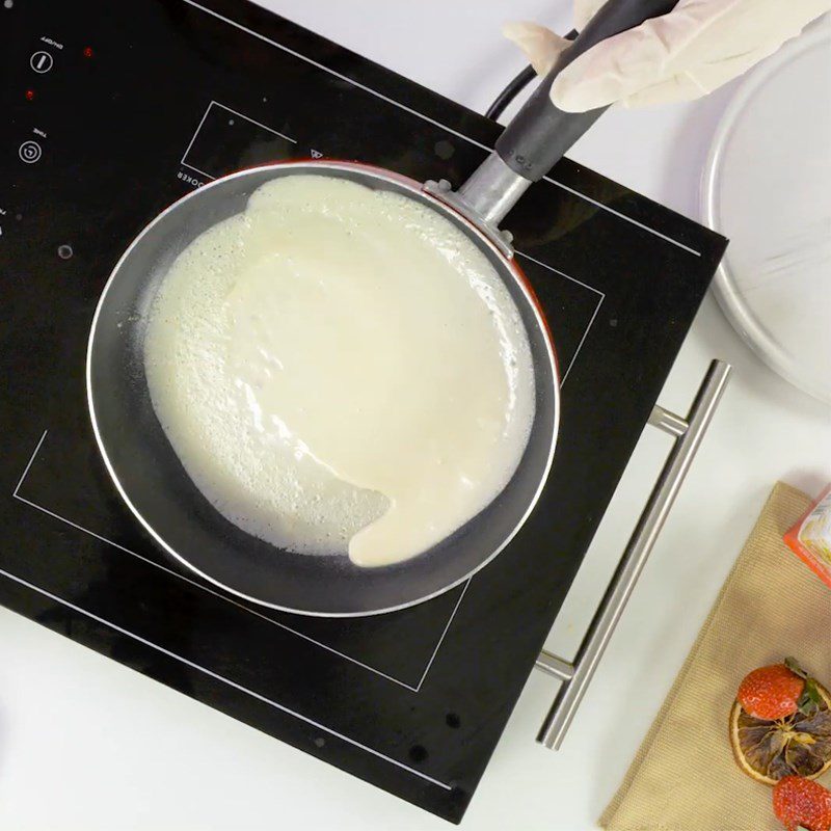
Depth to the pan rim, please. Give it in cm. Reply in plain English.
Around 60.4 centimetres.
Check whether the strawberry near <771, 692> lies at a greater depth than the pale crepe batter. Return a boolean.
true
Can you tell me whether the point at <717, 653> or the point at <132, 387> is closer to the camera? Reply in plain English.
The point at <132, 387>, it seems.
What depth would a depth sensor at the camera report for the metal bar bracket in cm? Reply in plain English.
68.5 centimetres from the camera.
